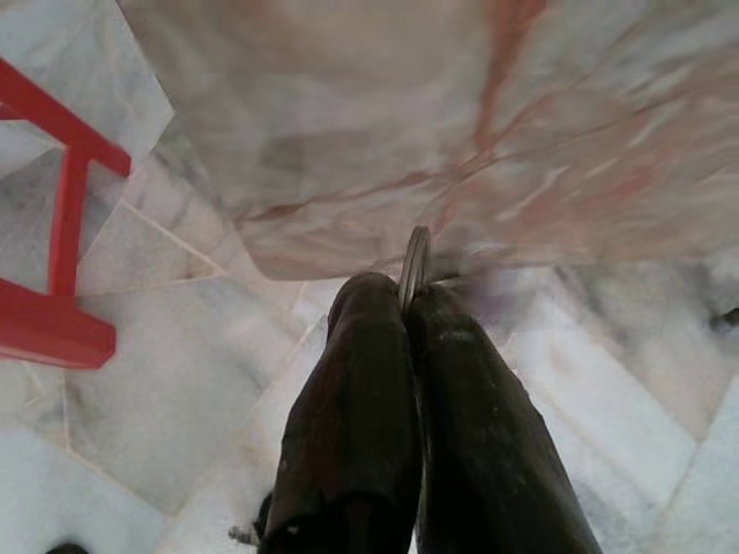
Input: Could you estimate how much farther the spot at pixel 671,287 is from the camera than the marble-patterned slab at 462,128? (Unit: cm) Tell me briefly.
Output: Something like 52 cm.
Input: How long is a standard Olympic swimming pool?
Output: 50 metres
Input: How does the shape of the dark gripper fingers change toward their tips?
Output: They taper, getting narrower toward the tips.
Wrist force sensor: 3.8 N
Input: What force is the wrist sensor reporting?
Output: 3.8 N
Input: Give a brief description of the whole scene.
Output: Two dark gripper fingers reach up from the bottom of the photo, with a thin, curved, metallic-looking item between their tips, beside the edge of a veined stone-like surface. Below is a floor of pale, irregularly cut stone pieces, and part of a red frame shows at the left.
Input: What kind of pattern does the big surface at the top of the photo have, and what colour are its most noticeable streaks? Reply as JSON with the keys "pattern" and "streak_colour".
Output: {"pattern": "marble-like veins", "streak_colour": "reddish-brown"}
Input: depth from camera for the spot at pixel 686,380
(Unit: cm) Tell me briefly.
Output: Roughly 71 cm.
